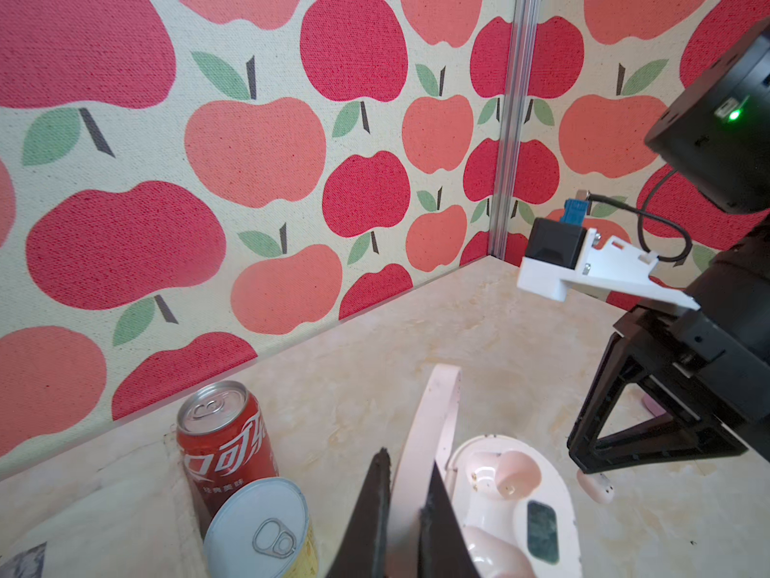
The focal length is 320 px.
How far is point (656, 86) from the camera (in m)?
0.53
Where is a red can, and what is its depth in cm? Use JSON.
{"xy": [224, 442], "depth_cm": 25.6}
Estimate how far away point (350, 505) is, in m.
0.31
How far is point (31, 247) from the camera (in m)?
0.33
